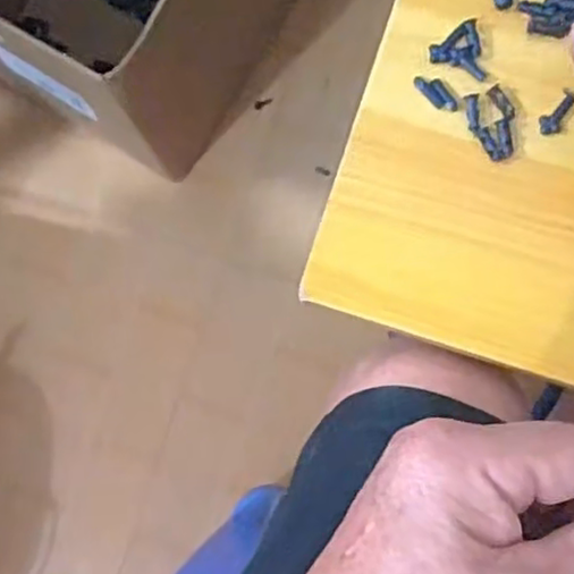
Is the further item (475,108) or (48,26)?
(48,26)

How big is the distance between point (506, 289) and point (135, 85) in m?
0.437

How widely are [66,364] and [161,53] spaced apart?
402 millimetres

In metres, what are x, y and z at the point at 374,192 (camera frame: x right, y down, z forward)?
(0.041, -0.042, 0.366)

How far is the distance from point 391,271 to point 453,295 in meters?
0.031

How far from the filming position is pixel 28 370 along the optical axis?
0.906 m

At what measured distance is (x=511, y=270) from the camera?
1.180 ft

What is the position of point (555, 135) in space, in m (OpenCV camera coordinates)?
(0.121, -0.066, 0.363)

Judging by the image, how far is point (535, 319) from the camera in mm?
356

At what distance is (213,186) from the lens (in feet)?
2.973

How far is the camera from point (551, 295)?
0.357m

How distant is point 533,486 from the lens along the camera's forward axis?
0.654 feet

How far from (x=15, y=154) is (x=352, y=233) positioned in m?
0.695

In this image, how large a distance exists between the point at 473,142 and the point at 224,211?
0.563 m

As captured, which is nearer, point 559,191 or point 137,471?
point 559,191

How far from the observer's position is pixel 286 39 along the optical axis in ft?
2.871

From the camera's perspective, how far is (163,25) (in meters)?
0.663

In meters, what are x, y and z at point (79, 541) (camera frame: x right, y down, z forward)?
(-0.247, 0.304, 0.858)

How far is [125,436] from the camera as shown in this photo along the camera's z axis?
887mm

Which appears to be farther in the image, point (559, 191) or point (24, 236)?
point (24, 236)

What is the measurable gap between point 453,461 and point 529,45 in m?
0.238
